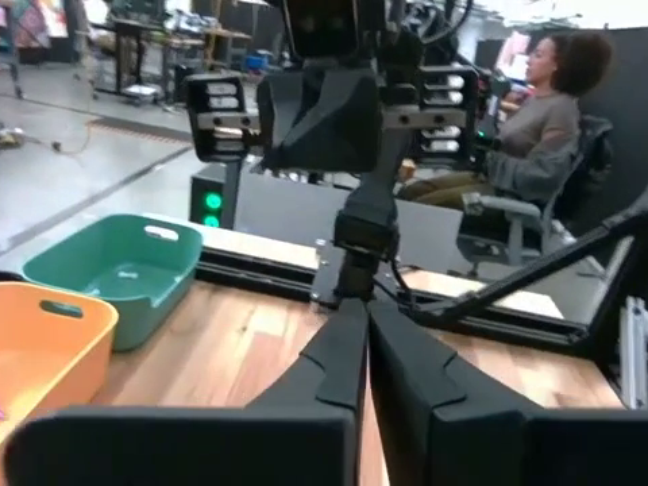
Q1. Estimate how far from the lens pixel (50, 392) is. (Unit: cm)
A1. 32.9 centimeters

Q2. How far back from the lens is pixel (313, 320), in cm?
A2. 60.2 centimeters

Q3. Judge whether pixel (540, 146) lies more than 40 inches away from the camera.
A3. yep

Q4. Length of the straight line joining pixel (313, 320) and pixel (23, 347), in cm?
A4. 33.2 centimeters

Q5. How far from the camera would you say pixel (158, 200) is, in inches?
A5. 119.4 inches

